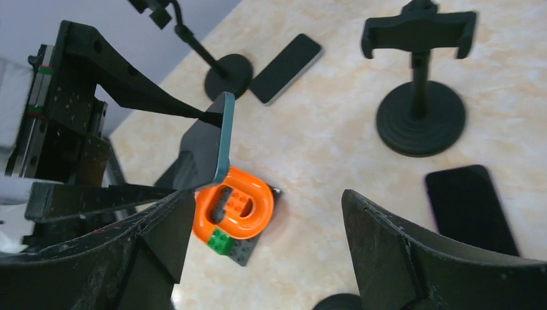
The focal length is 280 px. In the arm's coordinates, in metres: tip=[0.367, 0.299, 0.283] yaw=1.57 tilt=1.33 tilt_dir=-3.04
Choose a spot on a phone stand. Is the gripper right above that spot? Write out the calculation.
Phone stand: pixel (420, 116)
Spot straight below the gripper: (345, 250)
Gap right in the picture ≈ 0.122 m
Gap up in the picture ≈ 0.159 m
Picture right, in the arm's axes = (cos(yaw), sin(yaw)) = (cos(1.57), sin(1.57)) = (0.001, 1.000)
Picture up, in the arm's axes = (-sin(yaw), cos(yaw)) = (-1.000, 0.001)
Move = gap right · picture right + gap up · picture up = 0.122 · (0.001, 1.000) + 0.159 · (-1.000, 0.001) = (-0.159, 0.122) m
New position = tip + move = (0.367, 0.299) + (-0.159, 0.122) = (0.208, 0.421) m
Distance to move = √((-0.159)² + 0.122²) = 0.200 m
Lined up (within 0.02 m)? 0.200 ≥ 0.02, so no
